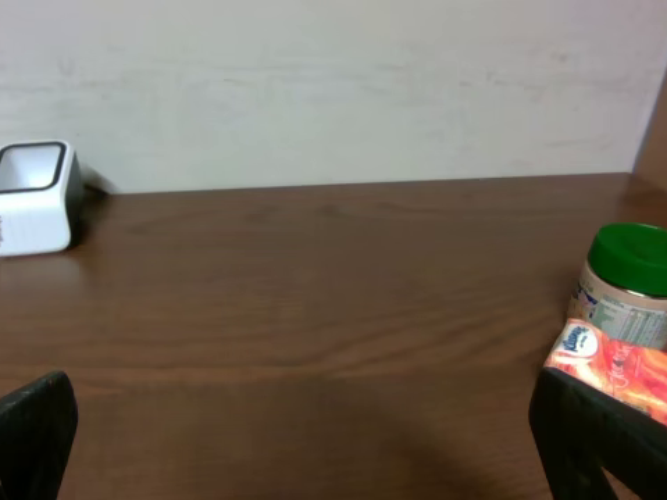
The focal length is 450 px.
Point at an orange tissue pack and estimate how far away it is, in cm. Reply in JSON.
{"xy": [630, 370], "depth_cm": 29.4}
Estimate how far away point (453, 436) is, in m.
0.280
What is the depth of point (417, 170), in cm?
63.1
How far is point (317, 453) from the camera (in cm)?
27.1
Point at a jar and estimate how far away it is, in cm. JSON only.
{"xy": [645, 264], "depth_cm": 30.2}
